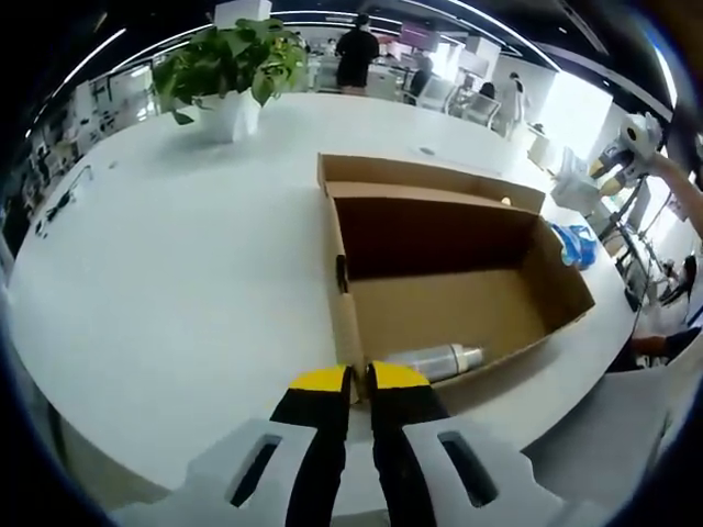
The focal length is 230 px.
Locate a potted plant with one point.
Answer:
(230,68)

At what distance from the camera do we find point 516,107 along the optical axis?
7.525 ft

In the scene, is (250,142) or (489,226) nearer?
(489,226)

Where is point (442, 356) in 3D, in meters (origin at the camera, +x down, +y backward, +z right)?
(0.080, -0.175, 0.069)

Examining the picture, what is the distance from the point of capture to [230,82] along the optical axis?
0.29 meters

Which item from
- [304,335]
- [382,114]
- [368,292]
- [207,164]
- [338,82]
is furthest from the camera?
[338,82]

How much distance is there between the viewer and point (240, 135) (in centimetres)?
42.6

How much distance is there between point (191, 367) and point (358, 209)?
0.21 meters

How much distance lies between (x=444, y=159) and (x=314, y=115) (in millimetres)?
392

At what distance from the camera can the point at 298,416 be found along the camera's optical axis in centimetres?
6.7

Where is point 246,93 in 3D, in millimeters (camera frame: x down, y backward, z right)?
(-348, -344, -235)

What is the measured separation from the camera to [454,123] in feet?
2.73

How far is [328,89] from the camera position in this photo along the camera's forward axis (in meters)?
2.35

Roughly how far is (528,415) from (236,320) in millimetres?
330

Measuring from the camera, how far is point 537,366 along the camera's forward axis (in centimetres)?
20.4

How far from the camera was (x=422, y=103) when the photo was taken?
6.908ft

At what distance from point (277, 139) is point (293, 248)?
33.1cm

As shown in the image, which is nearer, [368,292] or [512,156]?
[368,292]
